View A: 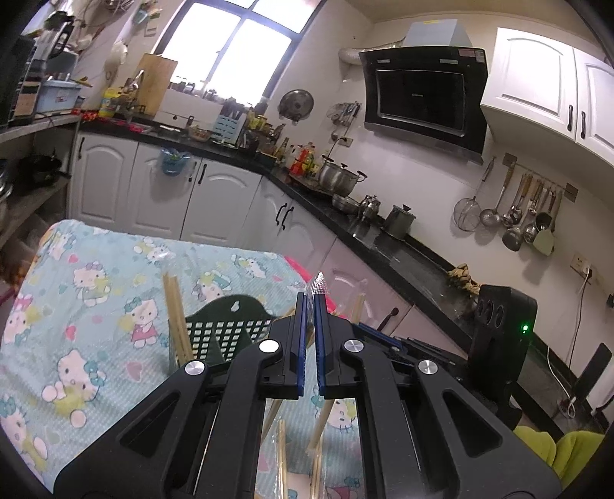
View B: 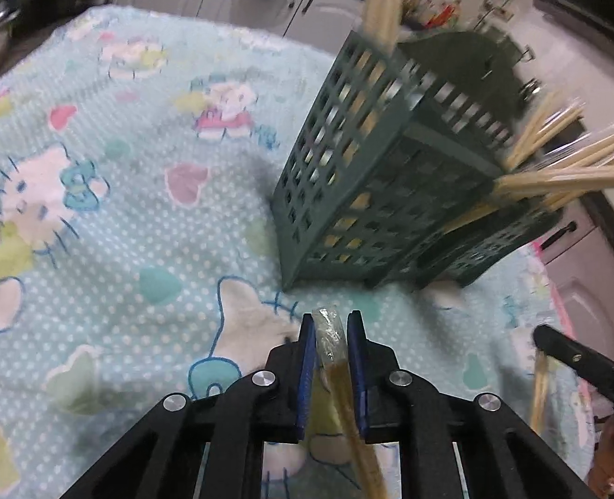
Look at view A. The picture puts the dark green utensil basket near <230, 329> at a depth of 30.4 centimetres.
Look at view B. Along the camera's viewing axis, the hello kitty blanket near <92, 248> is 11.6 centimetres out.
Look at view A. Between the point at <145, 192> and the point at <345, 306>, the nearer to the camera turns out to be the point at <345, 306>.
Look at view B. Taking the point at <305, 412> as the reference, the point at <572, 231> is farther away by 32.5 centimetres.
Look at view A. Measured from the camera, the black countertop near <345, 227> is 86.6 centimetres away.
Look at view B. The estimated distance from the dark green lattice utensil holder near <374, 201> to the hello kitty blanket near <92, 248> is 13.5 centimetres.
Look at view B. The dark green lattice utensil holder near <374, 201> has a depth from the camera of 11.1 centimetres.
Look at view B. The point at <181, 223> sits 14.8 centimetres from the camera.
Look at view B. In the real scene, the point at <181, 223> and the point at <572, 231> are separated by 64.6 centimetres, point to point.
